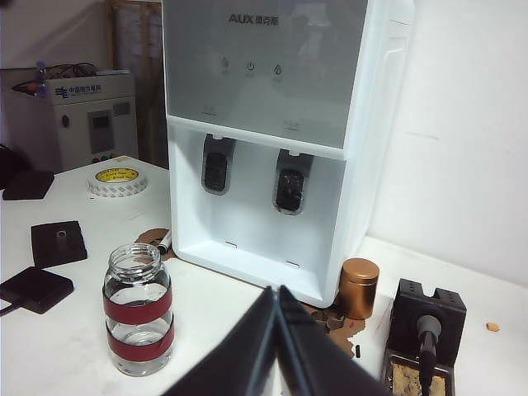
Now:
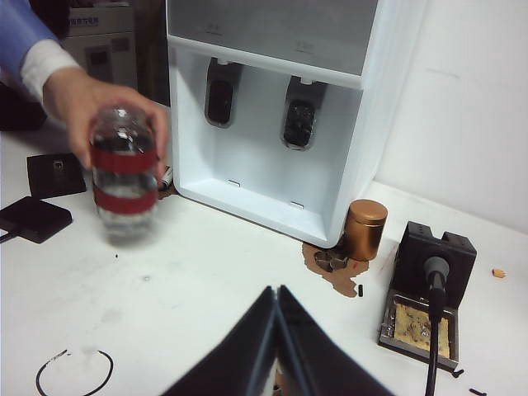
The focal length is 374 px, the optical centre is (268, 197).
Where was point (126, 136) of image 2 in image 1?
moved
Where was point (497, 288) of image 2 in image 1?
[493, 342]
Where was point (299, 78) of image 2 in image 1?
[287, 151]
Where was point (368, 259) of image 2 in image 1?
[364, 317]
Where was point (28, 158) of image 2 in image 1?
[32, 228]
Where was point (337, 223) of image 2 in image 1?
[331, 282]
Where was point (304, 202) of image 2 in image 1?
[298, 262]
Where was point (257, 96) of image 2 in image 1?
[250, 165]
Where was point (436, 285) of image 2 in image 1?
[427, 346]
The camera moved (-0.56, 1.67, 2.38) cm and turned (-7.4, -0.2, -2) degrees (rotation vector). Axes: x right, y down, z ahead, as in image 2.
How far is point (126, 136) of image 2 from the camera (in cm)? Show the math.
Match in image 1: it moved, so can't triangulate
Estimated depth ≈ 33.6 cm
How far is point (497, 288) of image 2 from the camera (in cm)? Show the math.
Match in image 1: (493, 342)
Lens distortion: small
With the camera's turn undone = (493, 342) rotated by (7.4, 0.2, 2) degrees = (481, 296)
Shift in x = 481 - 497 = -16 px
Pixels from centre = 481 - 268 = 213 px
Depth = (focal length * move right - pixels from centre * move ahead) / shift = (374 * (-0.56) - 213 * 2.38) / (-16) = (-209.44 - 506.94) / (-16) = -716.38 / (-16) = 44.8 cm
